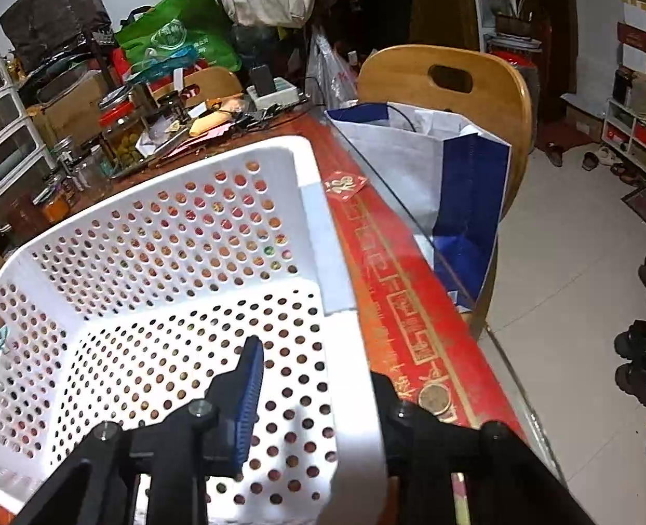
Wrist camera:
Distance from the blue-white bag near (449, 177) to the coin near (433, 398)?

381 mm

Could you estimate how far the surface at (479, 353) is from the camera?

199 mm

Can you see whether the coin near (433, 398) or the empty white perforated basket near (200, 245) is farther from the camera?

The empty white perforated basket

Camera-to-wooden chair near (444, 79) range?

540 mm

